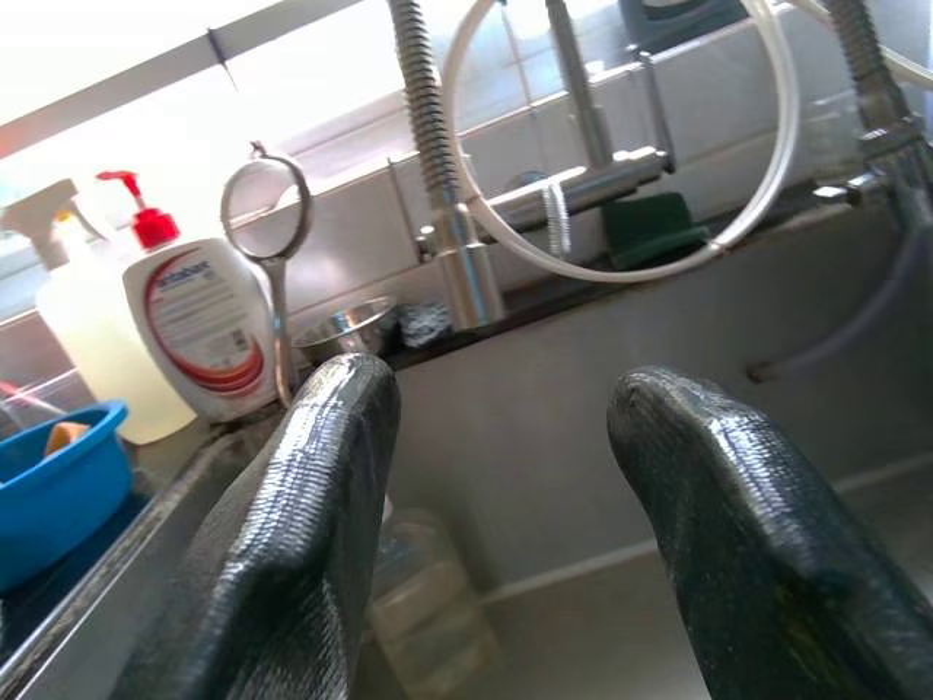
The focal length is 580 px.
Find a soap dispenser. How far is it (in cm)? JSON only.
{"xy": [196, 328], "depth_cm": 41.5}
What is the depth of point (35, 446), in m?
0.390
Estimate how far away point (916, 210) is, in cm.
27.2
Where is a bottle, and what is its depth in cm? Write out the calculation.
Pixel: (424, 605)
Edges: (372, 628), (470, 582)
Apparent size = √((470 - 372)² + (628 - 582)²) = 108 px
Real size ≈ 7.8 cm
Depth = focal length · real size / apparent size = 580 · 7.8 / 108 = 41.9 cm
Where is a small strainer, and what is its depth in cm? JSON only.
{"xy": [266, 212], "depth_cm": 44.4}
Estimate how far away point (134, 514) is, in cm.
34.2
